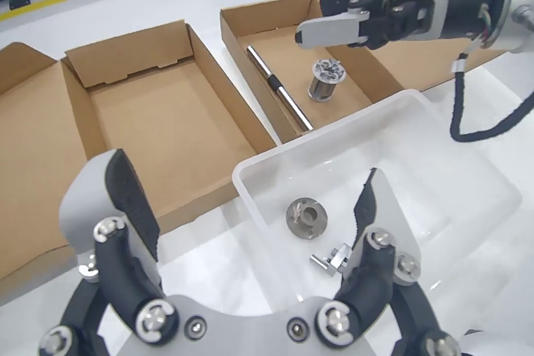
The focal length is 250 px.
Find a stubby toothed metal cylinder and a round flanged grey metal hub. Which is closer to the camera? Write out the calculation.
Stubby toothed metal cylinder: at (324, 80), depth ≈ 39.2 cm
Round flanged grey metal hub: at (305, 218), depth ≈ 33.1 cm
Depths: 33.1 < 39.2
Closer: round flanged grey metal hub
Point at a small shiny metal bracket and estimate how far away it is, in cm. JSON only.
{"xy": [331, 258], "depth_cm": 30.5}
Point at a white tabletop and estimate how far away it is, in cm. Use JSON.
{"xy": [198, 254], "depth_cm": 30.7}
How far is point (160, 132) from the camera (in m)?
0.387
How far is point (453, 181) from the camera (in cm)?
34.2
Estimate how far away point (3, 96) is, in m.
0.350
